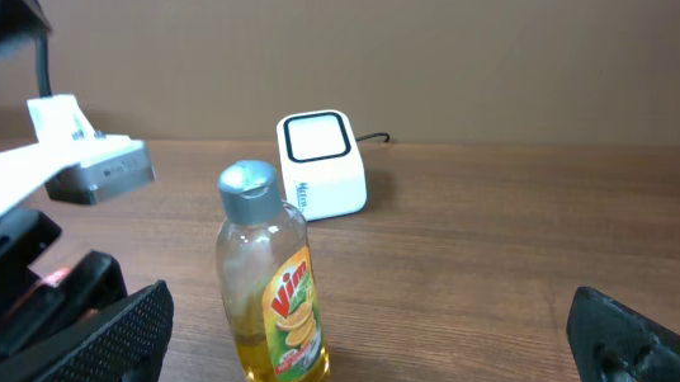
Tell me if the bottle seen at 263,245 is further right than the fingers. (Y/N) N.
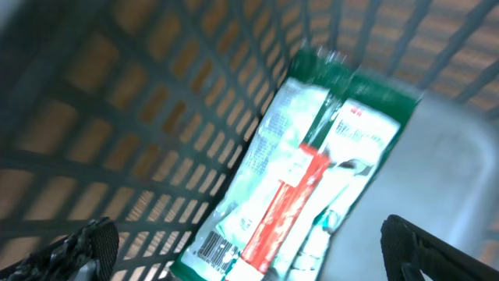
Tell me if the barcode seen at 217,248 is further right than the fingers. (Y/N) N.
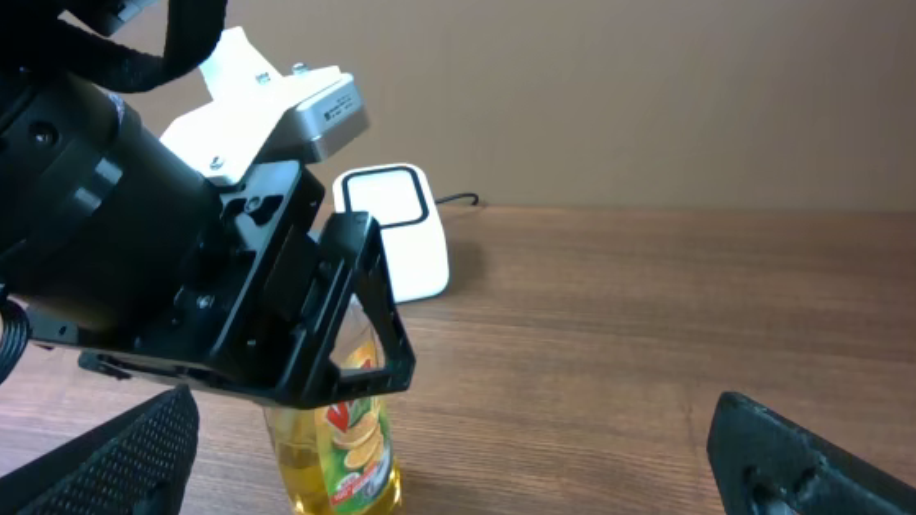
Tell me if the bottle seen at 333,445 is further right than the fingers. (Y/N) N.
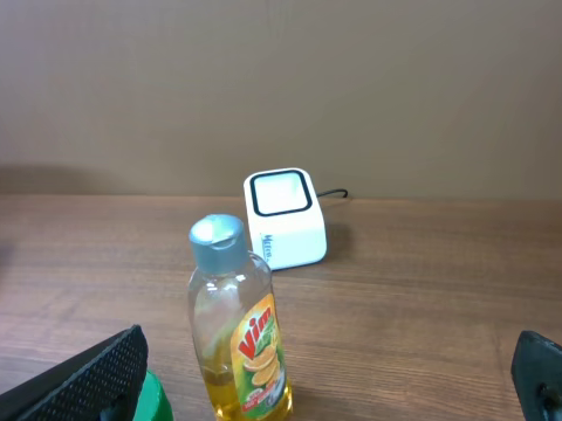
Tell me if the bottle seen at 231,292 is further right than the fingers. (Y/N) N.
